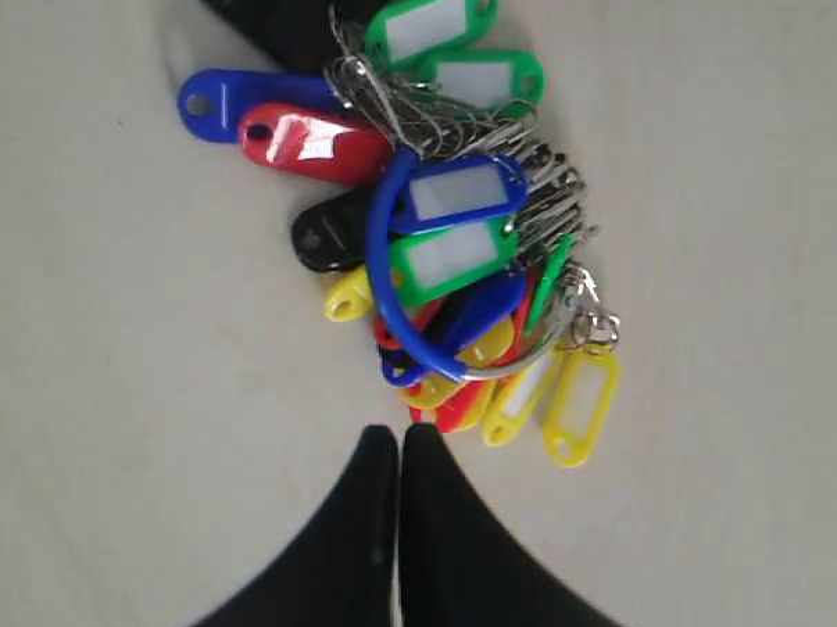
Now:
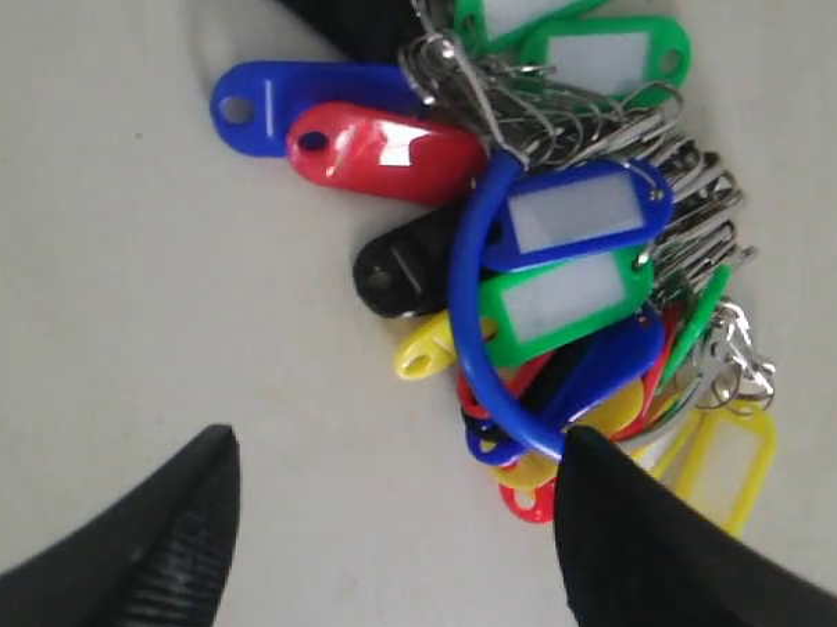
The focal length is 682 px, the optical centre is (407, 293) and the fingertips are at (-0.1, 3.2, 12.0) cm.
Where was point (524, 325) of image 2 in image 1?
[424, 275]
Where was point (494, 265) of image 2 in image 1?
[400, 229]
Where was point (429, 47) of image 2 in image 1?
[346, 66]
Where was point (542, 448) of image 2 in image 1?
[441, 370]
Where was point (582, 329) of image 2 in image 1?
[466, 279]
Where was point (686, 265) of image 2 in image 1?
[544, 237]
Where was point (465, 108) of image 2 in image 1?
[375, 113]
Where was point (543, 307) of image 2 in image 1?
[437, 262]
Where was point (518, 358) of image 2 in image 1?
[420, 300]
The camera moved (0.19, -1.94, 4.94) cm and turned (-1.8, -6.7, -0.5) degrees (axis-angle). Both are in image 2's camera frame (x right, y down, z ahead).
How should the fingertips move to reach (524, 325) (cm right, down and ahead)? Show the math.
In image 1: (424, 275)
Lens distortion: small
With the camera's turn undone = (424, 275) rotated by (1.8, 6.7, 0.5) degrees = (505, 254)
Shift in y = 254 - 325 = -71 px
Pixels from centre = 254 - 293 = -39 px
Depth = (focal length · move down - pixels from centre · move ahead) / shift = (682 · (-1.94) - (-39) · 4.94) / (-71) = (-1323.08 - (-192.66)) / (-71) = -1130.42 / (-71) = 15.9 cm
Right of the camera = (x - centre x) · depth / focal length = (524 - 407) · 15.9 / 682 = 2.7 cm
Down from the camera = (y - centre y) · depth / focal length = (325 - 293) · 15.9 / 682 = 0.7 cm
Offset = (right, down, depth) - fingertips = (2.7, 0.7, 15.9) - (-0.1, 3.2, 12.0) = (2.8, -2.5, 3.9) cm
Between the fingers? no
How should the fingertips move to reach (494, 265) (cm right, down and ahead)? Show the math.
In image 1: (400, 229)
Lens distortion: small
With the camera's turn undone = (400, 229) rotated by (1.8, 6.7, 0.5) degrees = (481, 207)
Shift in y = 207 - 265 = -58 px
Pixels from centre = 207 - 293 = -86 px
Depth = (focal length · move down - pixels from centre · move ahead) / shift = (682 · (-1.94) - (-86) · 4.94) / (-58) = (-1323.08 - (-424.84)) / (-58) = -898.24 / (-58) = 15.5 cm
Right of the camera = (x - centre x) · depth / focal length = (494 - 407) · 15.5 / 682 = 2.0 cm
Down from the camera = (y - centre y) · depth / focal length = (265 - 293) · 15.5 / 682 = -0.6 cm
Offset = (right, down, depth) - fingertips = (2.0, -0.6, 15.5) - (-0.1, 3.2, 12.0) = (2.1, -3.8, 3.5) cm
Between the fingers? no
